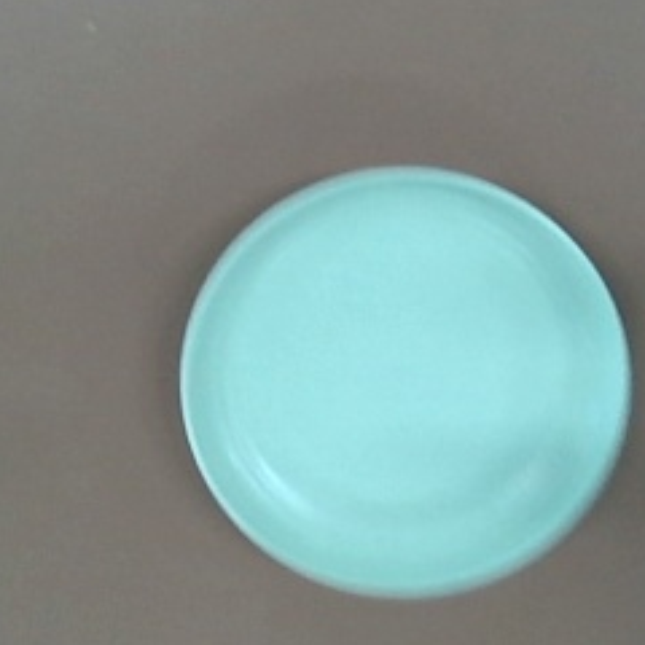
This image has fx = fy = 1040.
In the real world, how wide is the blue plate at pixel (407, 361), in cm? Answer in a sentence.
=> In reality, the blue plate at pixel (407, 361) is 19.8 centimeters wide.
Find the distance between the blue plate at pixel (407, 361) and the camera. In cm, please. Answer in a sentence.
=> The distance from the camera to the blue plate at pixel (407, 361) is 48.1 centimeters.
